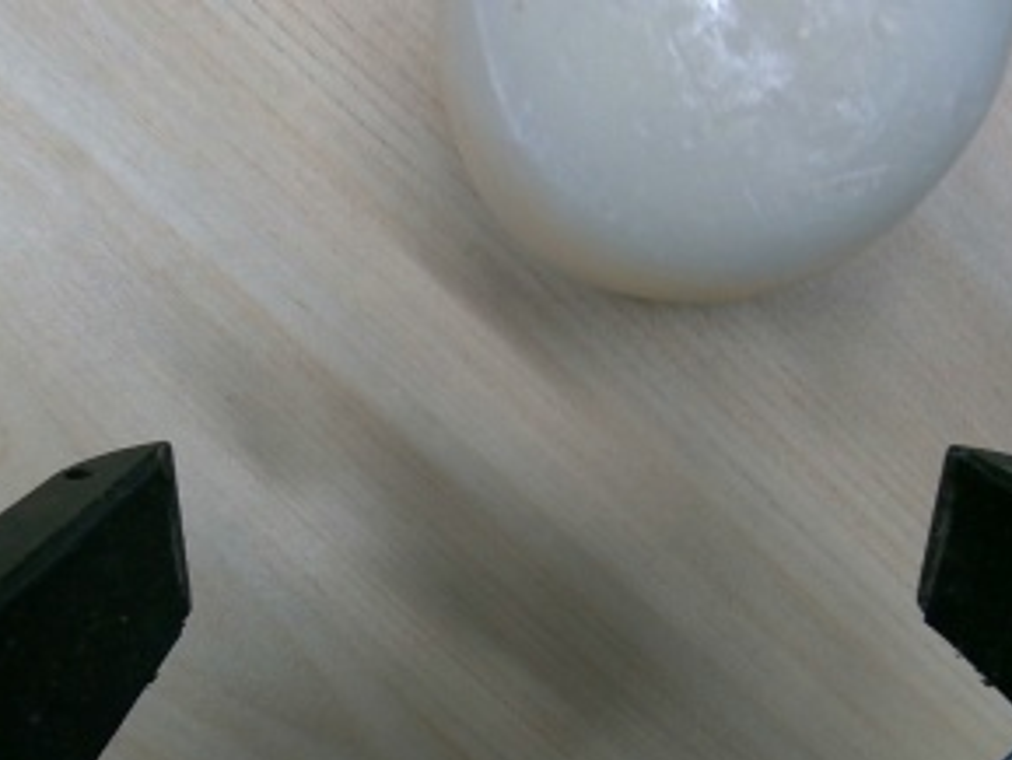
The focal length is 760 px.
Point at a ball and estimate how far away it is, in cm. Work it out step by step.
Location: (733, 124)
Edges: (460, 152), (961, 152)
Size in the image = 961 - 460 = 501 px
Physical size: about 5.7 cm
Depth = focal length * physical size / size in the image = 760 * 5.7 / 501 = 8.6 cm
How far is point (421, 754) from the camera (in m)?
0.137
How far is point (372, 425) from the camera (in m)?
0.125
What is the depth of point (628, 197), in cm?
8.3
